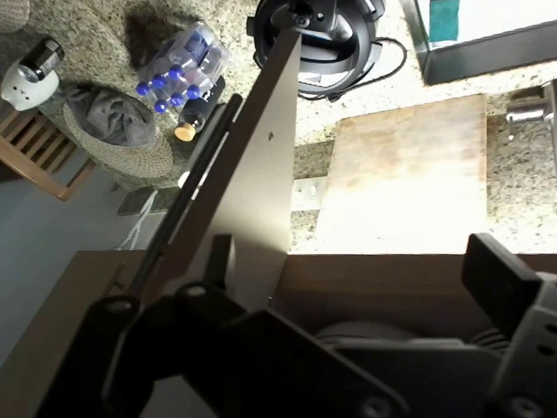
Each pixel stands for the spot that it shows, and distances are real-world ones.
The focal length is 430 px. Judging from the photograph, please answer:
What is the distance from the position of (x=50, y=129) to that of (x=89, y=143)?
357mm

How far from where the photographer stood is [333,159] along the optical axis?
116.3 cm

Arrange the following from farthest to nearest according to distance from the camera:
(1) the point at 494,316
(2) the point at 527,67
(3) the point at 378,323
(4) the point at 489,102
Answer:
(4) the point at 489,102, (2) the point at 527,67, (3) the point at 378,323, (1) the point at 494,316

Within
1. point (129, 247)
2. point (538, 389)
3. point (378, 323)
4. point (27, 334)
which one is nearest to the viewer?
point (538, 389)

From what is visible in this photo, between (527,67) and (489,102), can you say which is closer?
(527,67)

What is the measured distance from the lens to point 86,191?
193.8cm

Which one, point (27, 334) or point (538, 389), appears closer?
point (538, 389)

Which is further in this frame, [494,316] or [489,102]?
[489,102]

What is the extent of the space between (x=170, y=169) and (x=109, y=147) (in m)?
0.22

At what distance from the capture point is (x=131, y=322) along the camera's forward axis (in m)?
0.10

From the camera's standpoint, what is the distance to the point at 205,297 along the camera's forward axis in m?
0.11

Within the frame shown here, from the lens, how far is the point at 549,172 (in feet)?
3.01

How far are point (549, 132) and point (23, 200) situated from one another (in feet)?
7.67

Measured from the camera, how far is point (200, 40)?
1.07 m

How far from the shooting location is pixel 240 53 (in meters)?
1.15

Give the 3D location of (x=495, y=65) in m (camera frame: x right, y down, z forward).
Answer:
(0.515, -0.340, 1.018)

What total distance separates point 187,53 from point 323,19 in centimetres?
44.1

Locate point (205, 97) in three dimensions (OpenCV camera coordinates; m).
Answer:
(-0.199, -0.305, 1.160)

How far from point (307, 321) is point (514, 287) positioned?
593mm

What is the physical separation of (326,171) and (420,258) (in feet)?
2.24

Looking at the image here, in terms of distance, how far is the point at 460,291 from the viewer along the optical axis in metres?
0.52

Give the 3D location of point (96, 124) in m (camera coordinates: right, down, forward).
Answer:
(-0.542, -0.252, 1.261)

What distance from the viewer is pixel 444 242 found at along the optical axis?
2.893ft
